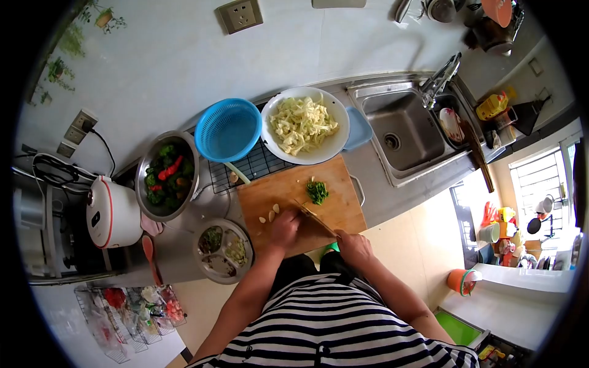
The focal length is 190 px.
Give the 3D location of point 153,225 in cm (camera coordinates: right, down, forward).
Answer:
(-56.4, 15.4, 55.7)

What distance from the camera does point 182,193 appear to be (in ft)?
1.64

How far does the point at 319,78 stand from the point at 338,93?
11.7cm

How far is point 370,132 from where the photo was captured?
637mm

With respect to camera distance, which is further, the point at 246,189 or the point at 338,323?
the point at 246,189

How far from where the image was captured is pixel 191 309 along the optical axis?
129.1 centimetres

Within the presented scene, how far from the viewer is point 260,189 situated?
57.4 centimetres

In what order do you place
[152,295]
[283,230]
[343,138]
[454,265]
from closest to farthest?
[283,230] < [343,138] < [152,295] < [454,265]

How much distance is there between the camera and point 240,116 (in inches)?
24.16

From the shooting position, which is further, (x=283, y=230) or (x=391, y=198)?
(x=391, y=198)

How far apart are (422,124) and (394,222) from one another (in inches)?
32.14

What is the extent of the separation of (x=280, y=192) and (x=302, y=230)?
0.13 m

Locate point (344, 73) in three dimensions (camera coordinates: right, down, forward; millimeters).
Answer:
(165, -421, 608)

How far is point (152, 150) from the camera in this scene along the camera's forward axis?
1.554ft

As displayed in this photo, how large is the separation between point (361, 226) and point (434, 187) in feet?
1.17

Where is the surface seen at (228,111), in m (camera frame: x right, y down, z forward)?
(-0.245, -0.253, 0.582)

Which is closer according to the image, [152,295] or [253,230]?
[253,230]

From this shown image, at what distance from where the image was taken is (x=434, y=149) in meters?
0.77

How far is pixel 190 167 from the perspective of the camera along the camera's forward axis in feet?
1.67

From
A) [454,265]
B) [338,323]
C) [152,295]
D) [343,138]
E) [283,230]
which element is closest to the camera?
[338,323]

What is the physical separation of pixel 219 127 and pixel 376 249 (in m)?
1.32

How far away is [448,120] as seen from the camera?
0.78 metres

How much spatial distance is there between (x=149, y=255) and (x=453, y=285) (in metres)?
2.12
